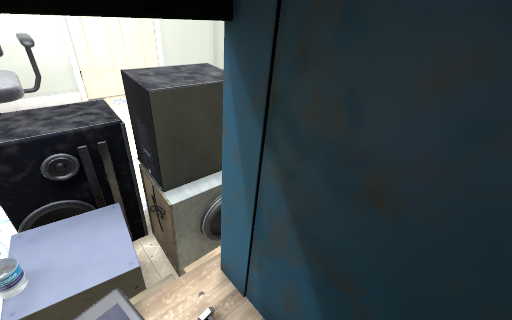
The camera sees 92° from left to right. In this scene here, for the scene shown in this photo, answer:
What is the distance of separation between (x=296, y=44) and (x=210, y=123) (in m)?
0.800

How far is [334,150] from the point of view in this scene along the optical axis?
0.112m

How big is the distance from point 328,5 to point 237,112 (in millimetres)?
77

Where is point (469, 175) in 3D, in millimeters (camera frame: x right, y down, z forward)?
(67, 5, 78)

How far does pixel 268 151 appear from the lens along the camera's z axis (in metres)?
0.147

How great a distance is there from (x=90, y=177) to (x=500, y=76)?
1082 mm

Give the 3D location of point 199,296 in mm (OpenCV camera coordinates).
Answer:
(-53, 128, 235)

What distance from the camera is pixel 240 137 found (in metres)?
0.160

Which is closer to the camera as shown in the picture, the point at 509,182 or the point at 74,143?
the point at 509,182

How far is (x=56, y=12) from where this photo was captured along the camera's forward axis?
0.287 ft

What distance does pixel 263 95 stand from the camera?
132 millimetres

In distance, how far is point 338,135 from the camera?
0.108 metres

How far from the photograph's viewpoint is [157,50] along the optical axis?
2.823 meters

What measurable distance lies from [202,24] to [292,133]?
3.400 metres

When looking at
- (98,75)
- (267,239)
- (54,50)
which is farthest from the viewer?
(98,75)

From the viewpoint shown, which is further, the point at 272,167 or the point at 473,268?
the point at 272,167

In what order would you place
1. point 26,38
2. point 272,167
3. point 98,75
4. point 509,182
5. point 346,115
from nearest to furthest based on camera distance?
point 509,182 → point 346,115 → point 272,167 → point 26,38 → point 98,75

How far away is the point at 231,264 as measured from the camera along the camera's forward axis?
234 mm

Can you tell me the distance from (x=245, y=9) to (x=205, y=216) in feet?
3.019

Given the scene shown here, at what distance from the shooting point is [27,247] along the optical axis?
73.5cm

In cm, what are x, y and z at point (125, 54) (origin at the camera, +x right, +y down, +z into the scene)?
(-137.7, -111.3, 263.3)

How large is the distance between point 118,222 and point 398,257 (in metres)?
0.919

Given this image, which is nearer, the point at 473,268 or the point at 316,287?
the point at 473,268
